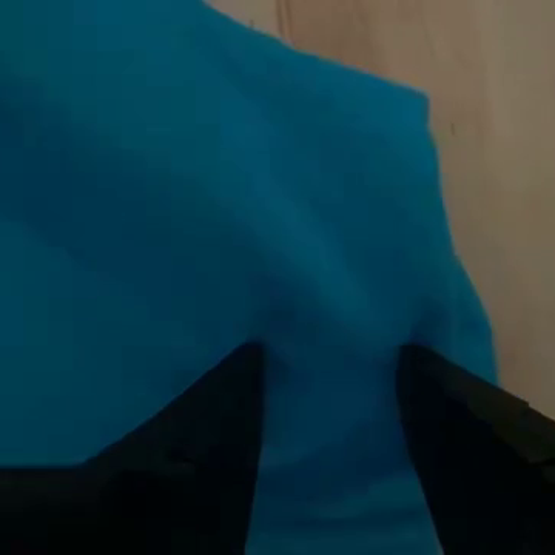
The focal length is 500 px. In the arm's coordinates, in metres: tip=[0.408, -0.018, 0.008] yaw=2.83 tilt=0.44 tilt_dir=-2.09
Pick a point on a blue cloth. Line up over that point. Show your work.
Blue cloth: at (117, 191)
Where the gripper would land: (342, 369)
Error right in the picture ≈ -0.049 m
Error up in the picture ≈ 0.038 m
Picture right, in the arm's axes = (cos(yaw), sin(yaw)) = (cos(2.83), sin(2.83)) = (-0.952, 0.307)
Picture up, in the arm's axes = (-sin(yaw), cos(yaw)) = (-0.307, -0.952)
Move = error right × picture right + error up × picture up = -0.049 × (-0.952, 0.307) + 0.038 × (-0.307, -0.952) = (0.035, -0.051) m
New position = tip + move = (0.408, -0.018) + (0.035, -0.051) = (0.443, -0.069) m
Length of the move = √(0.035² + (-0.051)²) = 0.062 m
Lined up to begin with (within 0.02 m)? 0.062 ≥ 0.02, so no
